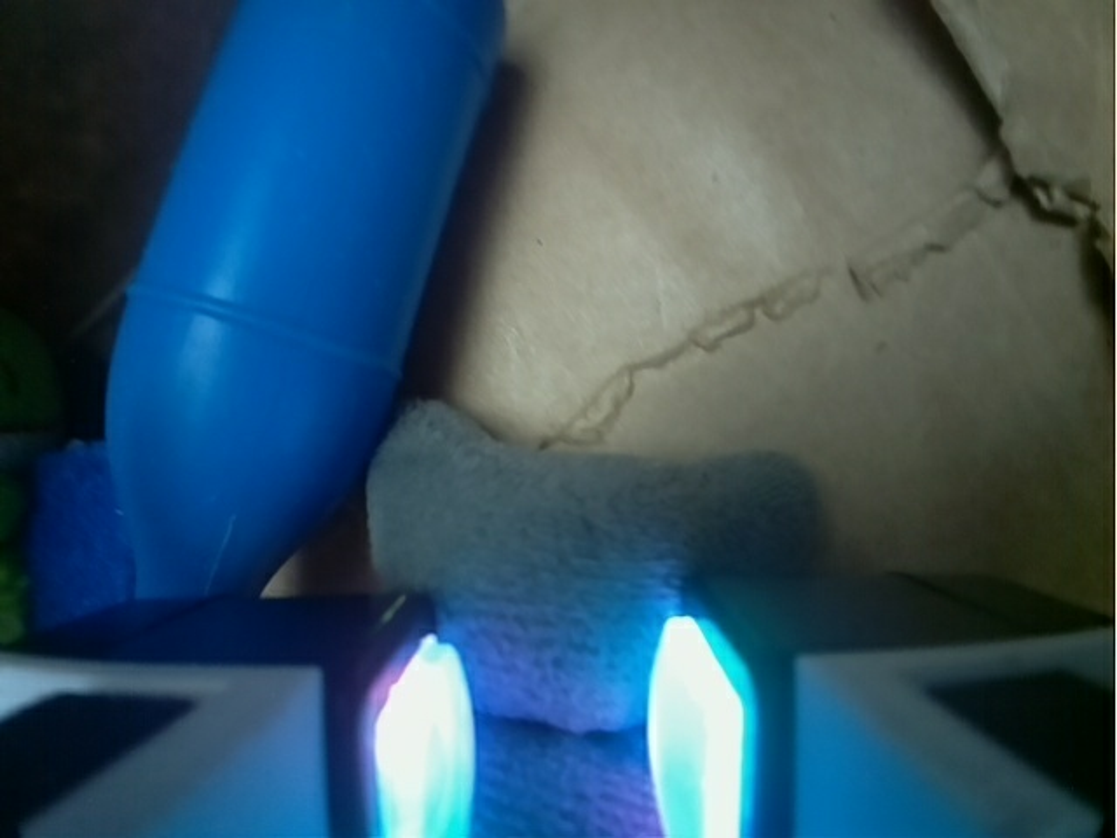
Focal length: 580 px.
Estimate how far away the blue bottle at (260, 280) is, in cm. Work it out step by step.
Actual span ≈ 3.3 cm
Endpoints: (147, 246), (411, 327)
Apparent span = √((411 - 147)² + (327 - 246)²) = 276 px
Distance from the camera = focal length × actual span / apparent span = 580 × 3.3 / 276 = 6.9 cm
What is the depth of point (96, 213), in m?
0.095
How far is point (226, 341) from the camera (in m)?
0.065
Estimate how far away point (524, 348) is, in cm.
8.7
